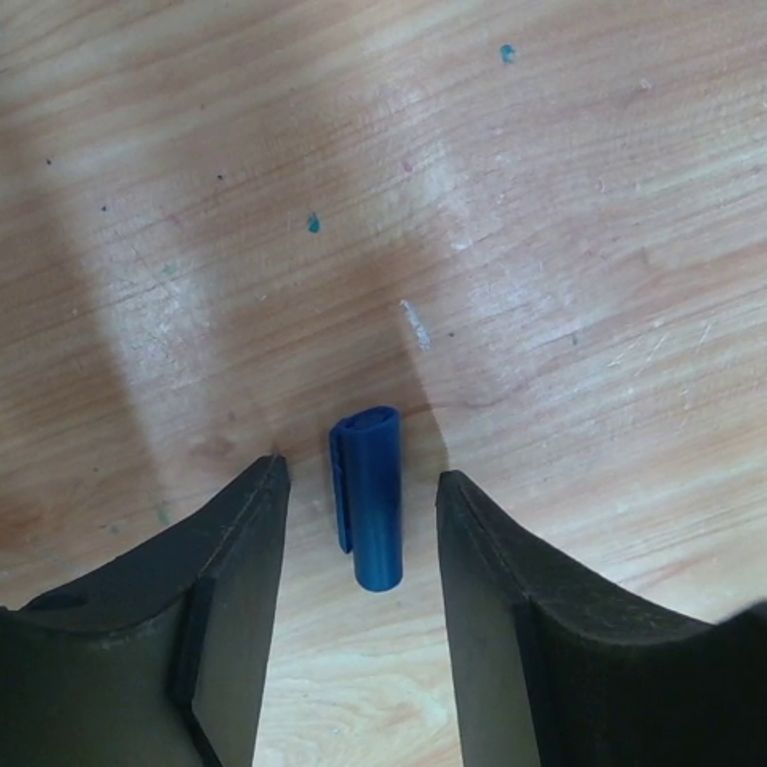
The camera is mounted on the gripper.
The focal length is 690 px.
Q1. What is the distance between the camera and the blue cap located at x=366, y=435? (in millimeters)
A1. Looks like 138 mm.

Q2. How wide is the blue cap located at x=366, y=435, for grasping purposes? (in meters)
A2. The blue cap located at x=366, y=435: about 0.014 m.

